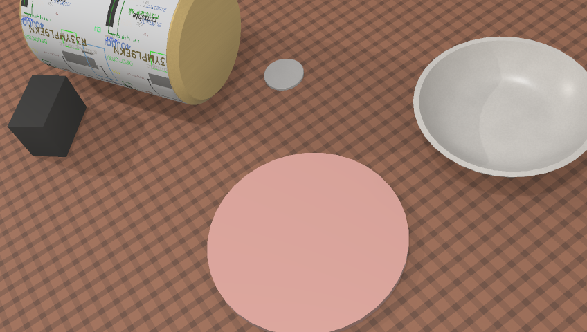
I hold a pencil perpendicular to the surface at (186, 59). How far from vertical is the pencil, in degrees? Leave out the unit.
90
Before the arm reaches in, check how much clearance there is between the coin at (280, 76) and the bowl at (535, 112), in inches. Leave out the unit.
2.9
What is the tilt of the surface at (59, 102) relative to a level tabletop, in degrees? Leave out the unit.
90
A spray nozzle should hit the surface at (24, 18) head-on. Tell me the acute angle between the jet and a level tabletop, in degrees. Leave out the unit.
33
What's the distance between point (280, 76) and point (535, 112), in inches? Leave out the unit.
5.8
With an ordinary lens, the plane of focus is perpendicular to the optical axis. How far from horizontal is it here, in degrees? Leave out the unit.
35
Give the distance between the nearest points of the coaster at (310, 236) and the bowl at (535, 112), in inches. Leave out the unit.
1.2
